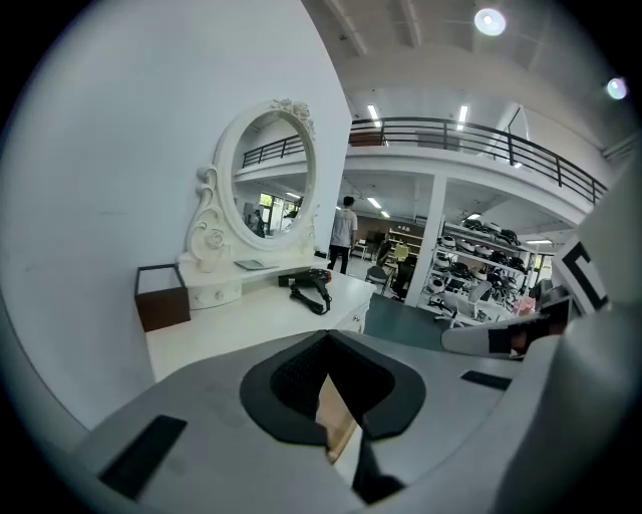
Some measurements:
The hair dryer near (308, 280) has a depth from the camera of 24.9 in.
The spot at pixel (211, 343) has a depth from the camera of 10.5 in.
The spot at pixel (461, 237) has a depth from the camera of 84.4 in.
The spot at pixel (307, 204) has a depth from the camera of 31.3 in.
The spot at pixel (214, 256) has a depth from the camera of 17.9 in.
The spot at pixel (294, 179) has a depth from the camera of 28.3 in.
